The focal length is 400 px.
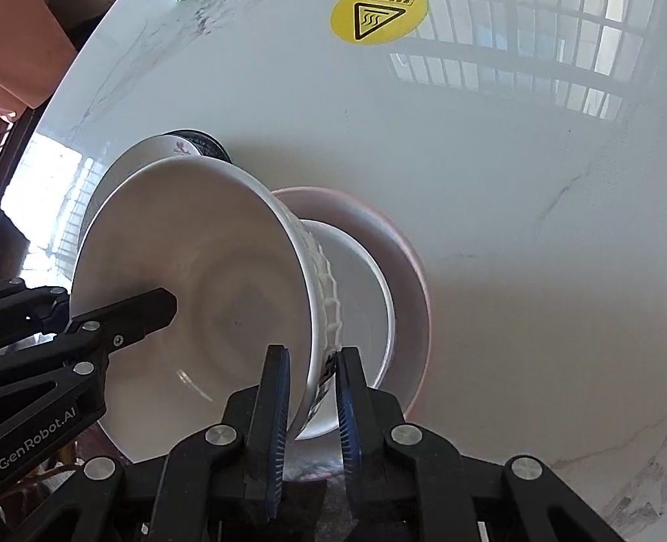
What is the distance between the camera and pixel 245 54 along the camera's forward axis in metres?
0.363

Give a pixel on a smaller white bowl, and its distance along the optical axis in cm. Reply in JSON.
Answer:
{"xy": [358, 283], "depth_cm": 18.1}

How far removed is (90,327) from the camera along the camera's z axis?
13.2 cm

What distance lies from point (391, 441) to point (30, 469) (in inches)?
3.86

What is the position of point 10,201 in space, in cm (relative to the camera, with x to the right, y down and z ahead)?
(-56.6, -11.8, 52.1)

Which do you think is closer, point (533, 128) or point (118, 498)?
point (118, 498)

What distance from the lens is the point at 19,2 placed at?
1.194m

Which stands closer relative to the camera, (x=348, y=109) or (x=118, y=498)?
(x=118, y=498)

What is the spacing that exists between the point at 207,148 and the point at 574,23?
1.096 ft

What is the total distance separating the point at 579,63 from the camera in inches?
9.37

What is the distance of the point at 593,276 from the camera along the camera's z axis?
21.1 cm

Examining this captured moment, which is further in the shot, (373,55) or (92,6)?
(92,6)

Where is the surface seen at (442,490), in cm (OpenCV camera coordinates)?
(2.0, 4.0, 6.3)

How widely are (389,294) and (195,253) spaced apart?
3.45 inches

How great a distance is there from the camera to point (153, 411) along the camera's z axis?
154 mm

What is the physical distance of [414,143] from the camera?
0.274m

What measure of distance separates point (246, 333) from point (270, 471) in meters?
0.102

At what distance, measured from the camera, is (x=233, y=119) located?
34.4 cm
